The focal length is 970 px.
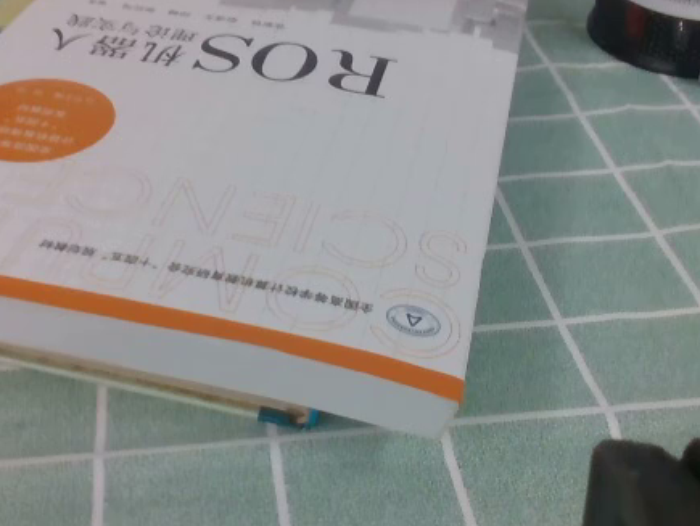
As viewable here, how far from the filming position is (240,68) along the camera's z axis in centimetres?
34.4

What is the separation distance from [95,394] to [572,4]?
1.050 feet

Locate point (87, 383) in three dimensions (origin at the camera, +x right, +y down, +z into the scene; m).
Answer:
(-0.076, 0.035, 0.277)

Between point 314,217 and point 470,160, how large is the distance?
2.37 inches

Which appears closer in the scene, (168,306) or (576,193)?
(168,306)

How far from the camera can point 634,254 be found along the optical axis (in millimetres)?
339

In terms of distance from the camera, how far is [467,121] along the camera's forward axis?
12.95 inches

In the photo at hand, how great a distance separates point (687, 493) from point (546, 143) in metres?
0.31

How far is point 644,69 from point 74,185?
265mm

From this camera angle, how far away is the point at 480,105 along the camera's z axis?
0.34 m

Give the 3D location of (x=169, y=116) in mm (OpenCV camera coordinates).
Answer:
(-59, -48, 316)

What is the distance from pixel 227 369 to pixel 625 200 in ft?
0.61

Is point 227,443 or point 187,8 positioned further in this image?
point 187,8

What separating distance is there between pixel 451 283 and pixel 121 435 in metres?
0.10

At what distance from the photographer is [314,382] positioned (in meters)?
0.24

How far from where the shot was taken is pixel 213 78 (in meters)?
0.34

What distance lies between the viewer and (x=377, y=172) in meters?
0.30

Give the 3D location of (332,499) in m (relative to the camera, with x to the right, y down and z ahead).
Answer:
(-0.005, 0.062, 0.251)

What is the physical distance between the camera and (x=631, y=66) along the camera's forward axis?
0.44m

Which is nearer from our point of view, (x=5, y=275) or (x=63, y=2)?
(x=5, y=275)

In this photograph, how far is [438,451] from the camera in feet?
0.87
